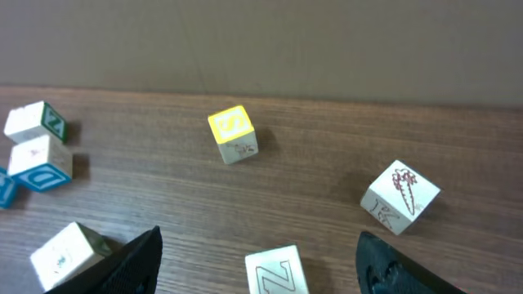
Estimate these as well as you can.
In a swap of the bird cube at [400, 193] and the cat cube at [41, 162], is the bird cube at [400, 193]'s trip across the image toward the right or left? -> left
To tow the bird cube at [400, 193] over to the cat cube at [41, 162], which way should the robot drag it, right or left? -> left
